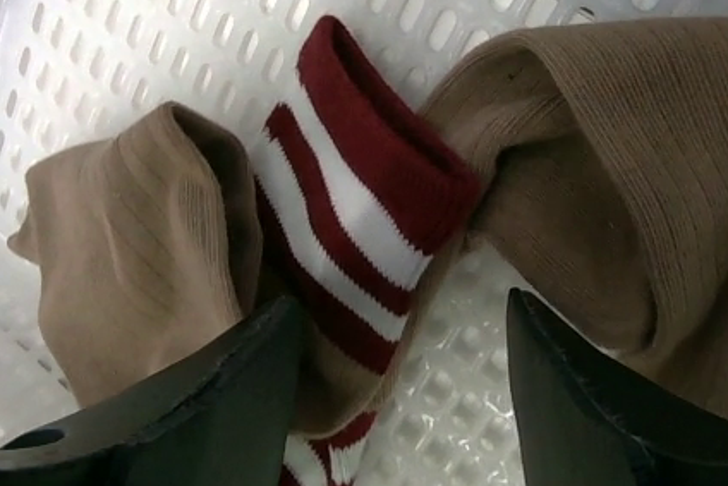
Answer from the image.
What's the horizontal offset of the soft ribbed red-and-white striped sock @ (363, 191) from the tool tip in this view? 0.9cm to the left
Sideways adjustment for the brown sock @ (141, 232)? 6.5cm to the left
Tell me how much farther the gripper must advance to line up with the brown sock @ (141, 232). Approx. 2.5cm
